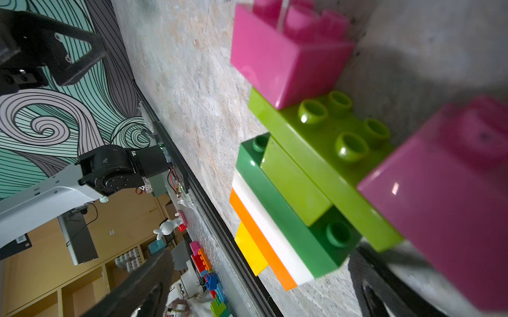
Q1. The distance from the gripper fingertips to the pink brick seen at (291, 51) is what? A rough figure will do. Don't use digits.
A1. Four inches

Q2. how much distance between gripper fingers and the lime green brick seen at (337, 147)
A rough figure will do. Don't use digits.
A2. Three inches

